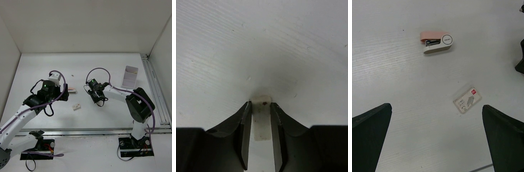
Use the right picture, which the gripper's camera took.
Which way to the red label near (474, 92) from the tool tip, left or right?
right
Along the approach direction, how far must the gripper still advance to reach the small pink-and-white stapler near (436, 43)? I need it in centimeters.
18.3
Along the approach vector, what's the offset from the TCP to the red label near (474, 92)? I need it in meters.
0.116
